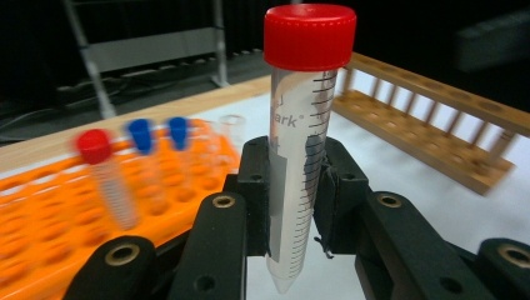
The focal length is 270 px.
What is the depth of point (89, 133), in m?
0.15
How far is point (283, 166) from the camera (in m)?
0.07
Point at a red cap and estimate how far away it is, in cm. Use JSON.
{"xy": [93, 143], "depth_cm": 14.6}
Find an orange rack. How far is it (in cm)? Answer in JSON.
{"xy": [58, 224], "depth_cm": 19.5}
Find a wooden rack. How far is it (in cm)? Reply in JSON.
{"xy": [475, 165], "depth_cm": 31.2}
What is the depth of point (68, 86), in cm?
183.0
